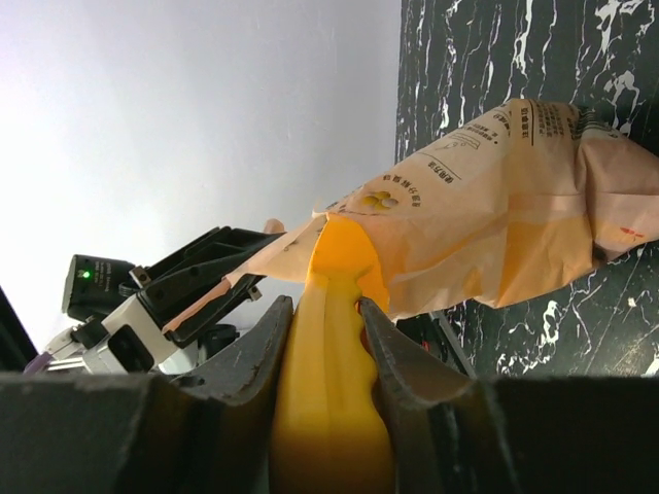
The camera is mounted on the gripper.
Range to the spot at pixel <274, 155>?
84.0cm, roughly.

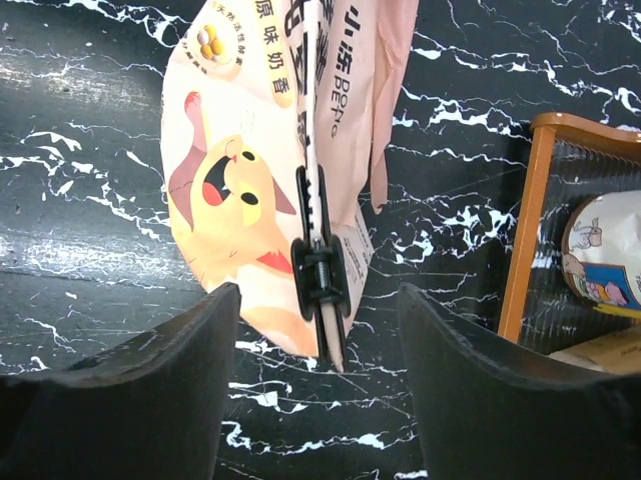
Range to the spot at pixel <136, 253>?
31.3cm, roughly.

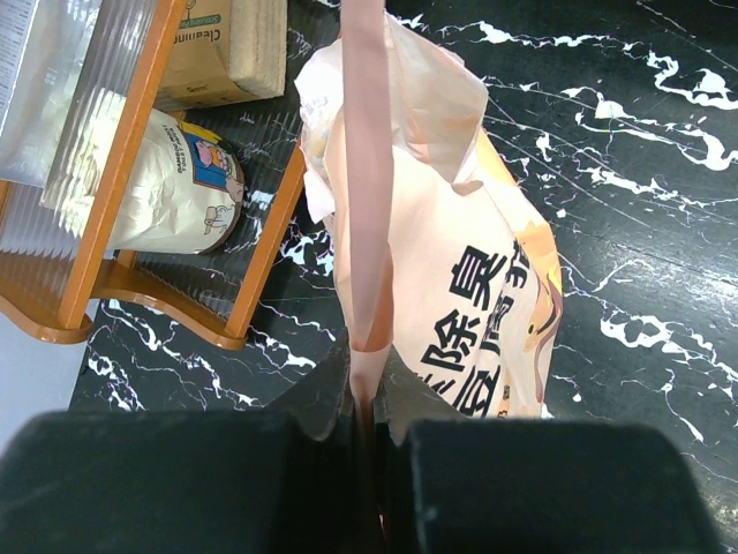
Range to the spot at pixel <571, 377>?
33.0cm, roughly.

